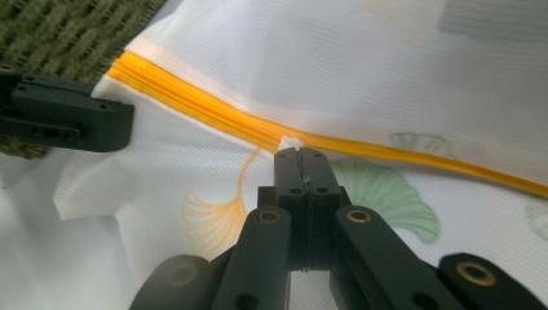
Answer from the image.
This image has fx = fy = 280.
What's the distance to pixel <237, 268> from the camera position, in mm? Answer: 55 millimetres
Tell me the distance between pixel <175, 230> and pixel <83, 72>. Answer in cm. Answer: 14.4 centimetres
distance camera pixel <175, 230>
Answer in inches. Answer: 5.2 inches
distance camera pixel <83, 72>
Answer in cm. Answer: 19.6 centimetres
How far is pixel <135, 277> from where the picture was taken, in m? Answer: 0.135 metres
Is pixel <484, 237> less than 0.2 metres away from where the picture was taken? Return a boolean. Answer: true
